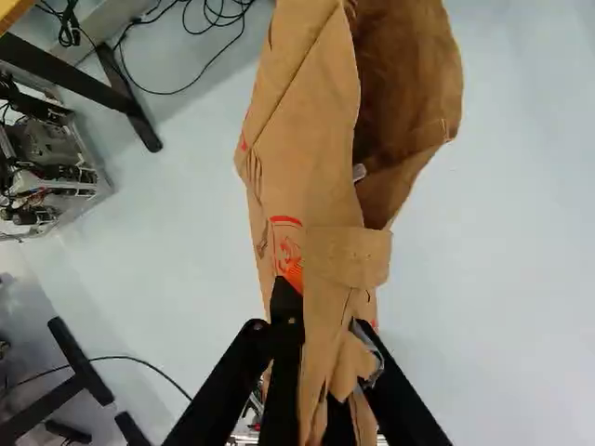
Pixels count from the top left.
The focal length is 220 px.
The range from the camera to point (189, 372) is 48 inches.
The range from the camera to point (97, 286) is 47 inches.
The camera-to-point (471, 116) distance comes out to 39 inches.
